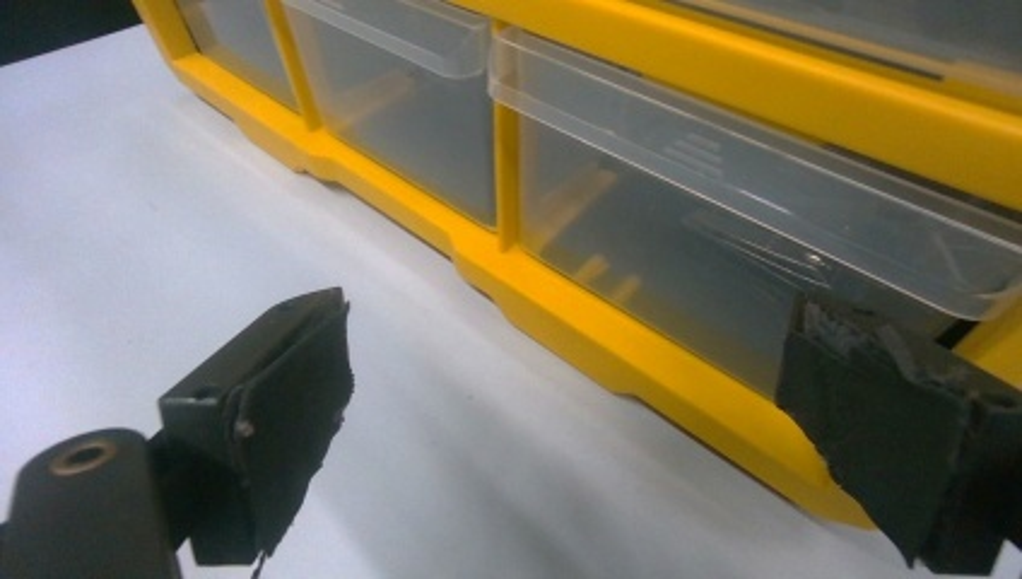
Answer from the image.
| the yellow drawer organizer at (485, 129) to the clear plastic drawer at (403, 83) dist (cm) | 3.8 |
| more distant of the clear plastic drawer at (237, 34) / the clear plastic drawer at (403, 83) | clear plastic drawer at (237, 34) |
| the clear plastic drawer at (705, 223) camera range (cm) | 12.6 |
